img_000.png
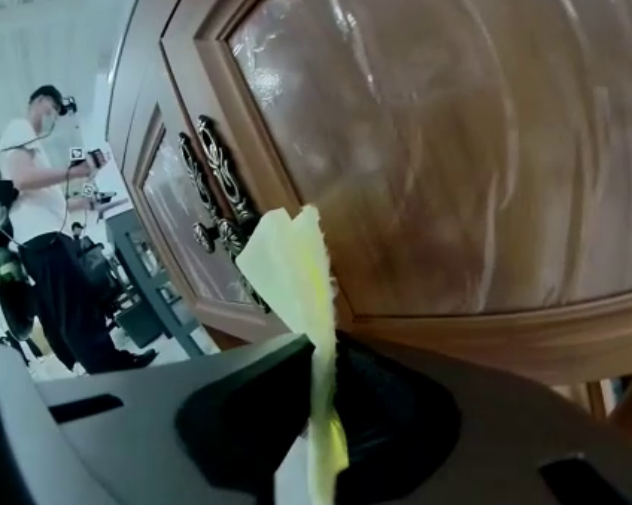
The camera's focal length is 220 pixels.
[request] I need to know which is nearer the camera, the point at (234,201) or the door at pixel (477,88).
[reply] the door at pixel (477,88)
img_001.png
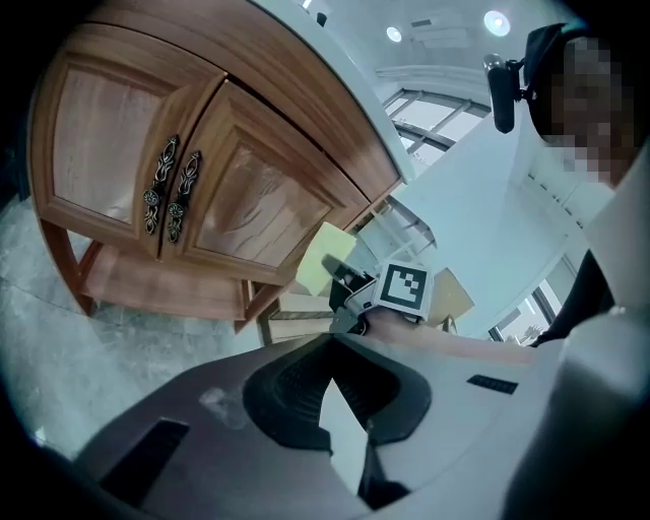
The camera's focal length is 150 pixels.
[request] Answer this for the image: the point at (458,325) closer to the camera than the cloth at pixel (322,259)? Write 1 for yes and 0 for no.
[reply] 0
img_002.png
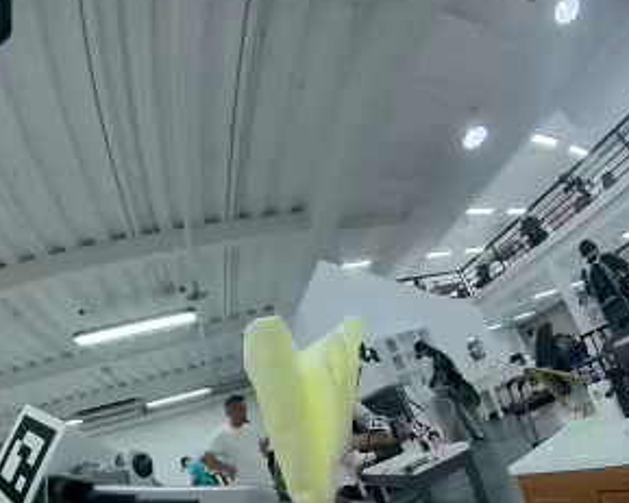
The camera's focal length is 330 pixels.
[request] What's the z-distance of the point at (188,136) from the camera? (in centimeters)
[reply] around 195.3 centimeters
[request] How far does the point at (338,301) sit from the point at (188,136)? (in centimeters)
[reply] around 330.9 centimeters
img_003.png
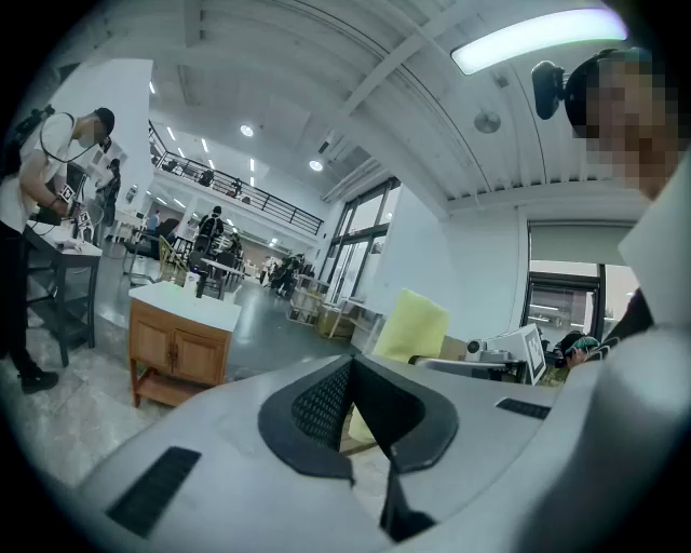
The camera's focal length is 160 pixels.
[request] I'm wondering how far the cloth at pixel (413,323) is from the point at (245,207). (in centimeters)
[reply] around 651.5 centimeters
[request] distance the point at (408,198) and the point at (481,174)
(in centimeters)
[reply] around 168.6 centimeters
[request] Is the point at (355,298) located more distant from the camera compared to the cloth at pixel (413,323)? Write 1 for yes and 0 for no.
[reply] 1
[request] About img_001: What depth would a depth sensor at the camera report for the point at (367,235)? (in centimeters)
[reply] around 237.7 centimeters
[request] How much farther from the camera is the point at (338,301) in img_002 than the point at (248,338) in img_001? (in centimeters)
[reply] 417.8 centimeters
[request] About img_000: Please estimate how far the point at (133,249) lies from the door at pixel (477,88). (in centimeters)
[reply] around 114.8 centimeters
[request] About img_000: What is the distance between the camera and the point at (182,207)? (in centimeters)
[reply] around 19.9 centimeters
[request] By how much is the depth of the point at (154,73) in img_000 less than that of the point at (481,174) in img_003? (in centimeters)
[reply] 126.2 centimeters
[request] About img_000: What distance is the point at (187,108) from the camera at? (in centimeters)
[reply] around 11.4 centimeters
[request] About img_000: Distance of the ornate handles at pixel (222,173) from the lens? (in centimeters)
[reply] around 11.8 centimeters
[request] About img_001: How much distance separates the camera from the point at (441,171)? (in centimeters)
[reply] around 198.0 centimeters
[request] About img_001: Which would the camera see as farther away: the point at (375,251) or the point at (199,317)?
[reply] the point at (375,251)
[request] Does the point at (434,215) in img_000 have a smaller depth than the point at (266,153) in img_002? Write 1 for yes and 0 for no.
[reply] 1
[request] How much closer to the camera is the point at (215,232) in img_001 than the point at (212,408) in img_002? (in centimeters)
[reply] 459.6 centimeters
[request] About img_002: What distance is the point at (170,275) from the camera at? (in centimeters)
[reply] around 301.6 centimeters
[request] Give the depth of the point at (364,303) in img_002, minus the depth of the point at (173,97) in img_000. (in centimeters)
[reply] 476.9 centimeters
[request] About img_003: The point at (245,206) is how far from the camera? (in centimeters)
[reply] around 494.0 centimeters
